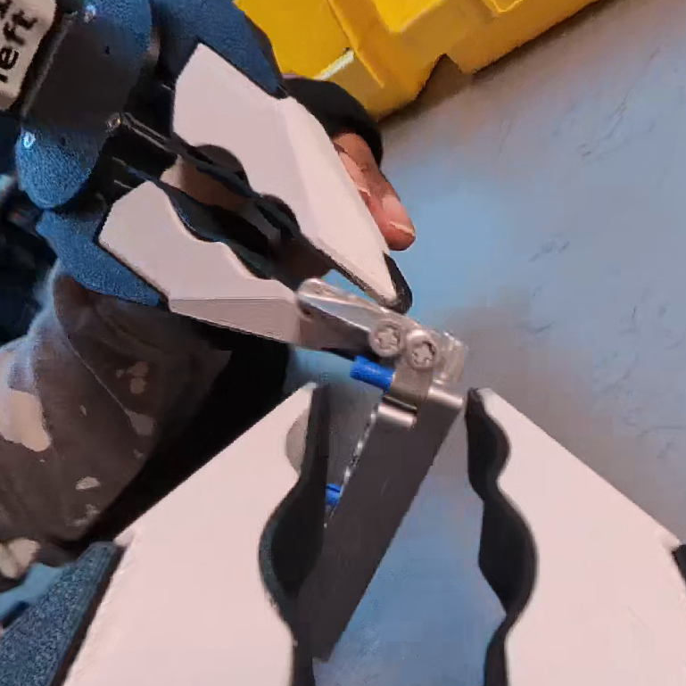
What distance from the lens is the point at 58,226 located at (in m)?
0.250

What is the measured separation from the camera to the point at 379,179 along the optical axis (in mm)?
236

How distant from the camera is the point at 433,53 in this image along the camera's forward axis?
0.435m

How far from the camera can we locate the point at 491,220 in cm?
33.1

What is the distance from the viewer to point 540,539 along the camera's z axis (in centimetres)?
9.1

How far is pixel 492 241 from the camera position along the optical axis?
1.046ft

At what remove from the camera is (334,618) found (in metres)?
0.170

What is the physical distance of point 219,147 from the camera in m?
0.213

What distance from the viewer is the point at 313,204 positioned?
0.188m
